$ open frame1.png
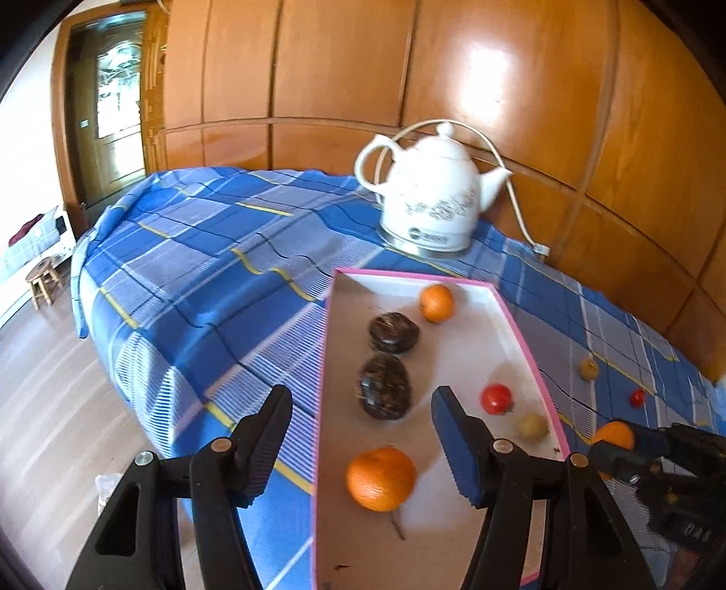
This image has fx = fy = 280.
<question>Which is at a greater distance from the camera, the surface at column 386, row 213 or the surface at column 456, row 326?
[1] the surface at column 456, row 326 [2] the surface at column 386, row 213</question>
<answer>[2] the surface at column 386, row 213</answer>
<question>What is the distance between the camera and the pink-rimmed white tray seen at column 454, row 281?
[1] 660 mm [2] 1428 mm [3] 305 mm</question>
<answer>[3] 305 mm</answer>
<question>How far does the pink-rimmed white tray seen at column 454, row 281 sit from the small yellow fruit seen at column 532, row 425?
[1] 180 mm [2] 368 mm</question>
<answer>[1] 180 mm</answer>
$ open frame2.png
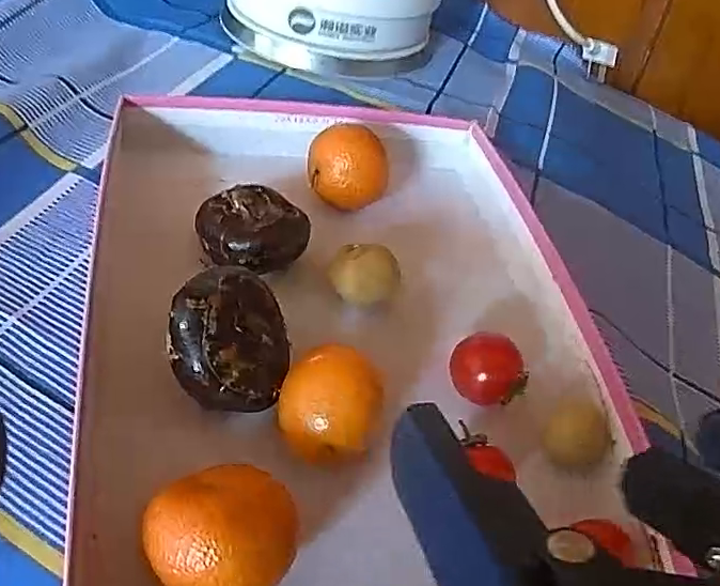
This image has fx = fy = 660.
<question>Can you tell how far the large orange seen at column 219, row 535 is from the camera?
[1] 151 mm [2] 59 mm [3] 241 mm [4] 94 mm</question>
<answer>[1] 151 mm</answer>
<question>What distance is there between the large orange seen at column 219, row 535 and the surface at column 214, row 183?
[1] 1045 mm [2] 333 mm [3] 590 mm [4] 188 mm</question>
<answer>[4] 188 mm</answer>
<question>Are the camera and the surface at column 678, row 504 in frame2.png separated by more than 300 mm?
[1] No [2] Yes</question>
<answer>[1] No</answer>
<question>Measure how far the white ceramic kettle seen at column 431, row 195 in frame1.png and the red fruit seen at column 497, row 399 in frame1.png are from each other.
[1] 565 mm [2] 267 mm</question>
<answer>[2] 267 mm</answer>
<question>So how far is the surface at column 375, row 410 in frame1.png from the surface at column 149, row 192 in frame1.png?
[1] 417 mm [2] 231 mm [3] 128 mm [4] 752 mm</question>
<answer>[4] 752 mm</answer>
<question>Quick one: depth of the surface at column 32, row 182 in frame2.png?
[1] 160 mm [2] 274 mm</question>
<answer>[2] 274 mm</answer>
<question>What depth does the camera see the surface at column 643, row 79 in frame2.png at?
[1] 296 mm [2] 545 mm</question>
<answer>[2] 545 mm</answer>
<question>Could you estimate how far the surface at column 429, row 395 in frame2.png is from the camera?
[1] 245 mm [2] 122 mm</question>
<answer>[1] 245 mm</answer>
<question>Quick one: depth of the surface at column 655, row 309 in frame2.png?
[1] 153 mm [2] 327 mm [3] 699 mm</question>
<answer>[2] 327 mm</answer>
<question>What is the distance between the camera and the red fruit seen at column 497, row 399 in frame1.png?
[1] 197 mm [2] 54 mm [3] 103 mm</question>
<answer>[1] 197 mm</answer>
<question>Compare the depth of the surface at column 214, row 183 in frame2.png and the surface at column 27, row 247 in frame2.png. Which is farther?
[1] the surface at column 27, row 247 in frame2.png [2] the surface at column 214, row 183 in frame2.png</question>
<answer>[2] the surface at column 214, row 183 in frame2.png</answer>
